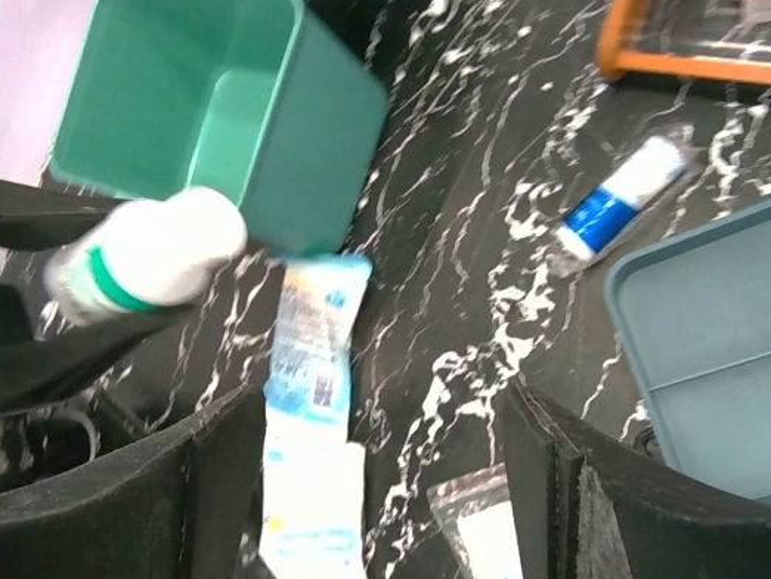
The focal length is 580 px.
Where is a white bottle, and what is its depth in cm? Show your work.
Pixel: (152, 257)
Endpoints: (133, 201), (156, 307)
Size in the image = √((156 − 133)² + (307 − 201)²) = 108 px
Actual size ≈ 4.6 cm
Distance from the camera = focal length × actual size / size in the image = 580 × 4.6 / 108 = 24.7 cm
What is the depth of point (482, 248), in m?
0.414
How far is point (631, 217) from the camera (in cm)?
35.1
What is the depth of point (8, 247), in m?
0.259
